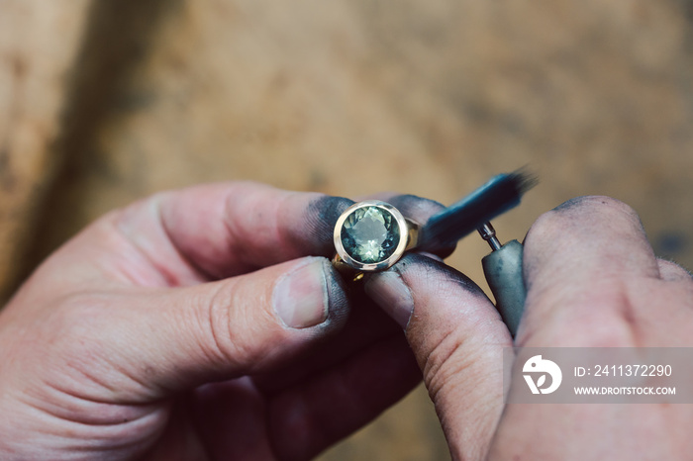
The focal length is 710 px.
Q: What's the actual width across the gold bezel setting (cm)? Number only.
A: 1.8
Q: For a two-finger grasp, how wide is the faceted gemstone at 370,234 (cm)? Number only.
A: 1.4
Q: Not the length, the width: how wide is the gold ring (cm)? Number only.
A: 2.2
Q: Checking: how far is the brush bristle at 476,209 from the faceted gemstone at 370,234 (cm)? Number only.
A: 2.7
